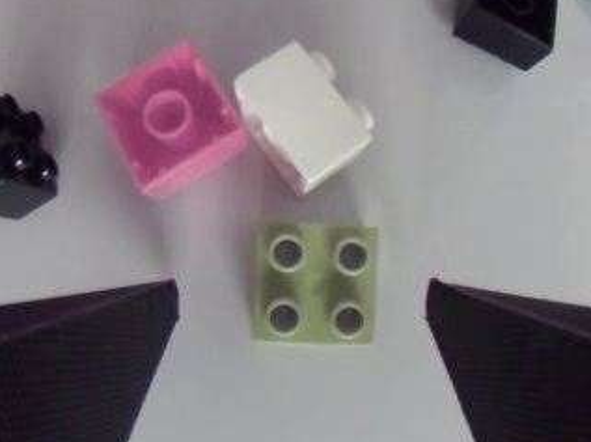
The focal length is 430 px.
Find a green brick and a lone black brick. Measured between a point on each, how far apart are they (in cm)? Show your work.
Green brick: pixel (314, 282), depth ≈ 10.3 cm
Lone black brick: pixel (2, 150), depth ≈ 9.3 cm
Offset across the image ≈ 9.0 cm
Depth offset = 10.3 - 9.3 = 1.0 cm
Straight-line distance = √(offset across the image² + depth offset²) = √(9.0² + 1.0²) = 9.1 cm
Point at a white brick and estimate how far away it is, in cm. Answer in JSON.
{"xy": [301, 118], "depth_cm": 10.0}
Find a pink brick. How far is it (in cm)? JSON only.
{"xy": [170, 118], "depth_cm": 11.0}
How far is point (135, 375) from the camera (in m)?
0.088
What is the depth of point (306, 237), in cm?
10.5
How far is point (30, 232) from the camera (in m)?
0.118
